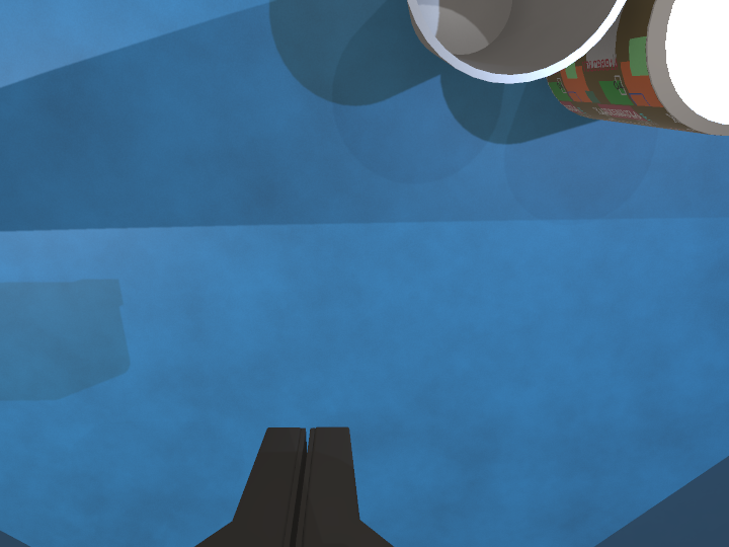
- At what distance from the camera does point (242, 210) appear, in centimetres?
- about 29.6 centimetres
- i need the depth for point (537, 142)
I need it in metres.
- about 0.283 metres
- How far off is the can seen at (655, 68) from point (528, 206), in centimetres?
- about 13.1 centimetres
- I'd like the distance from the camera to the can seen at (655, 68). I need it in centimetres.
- about 17.0 centimetres
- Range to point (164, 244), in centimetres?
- about 30.4 centimetres
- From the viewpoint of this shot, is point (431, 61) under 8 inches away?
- no
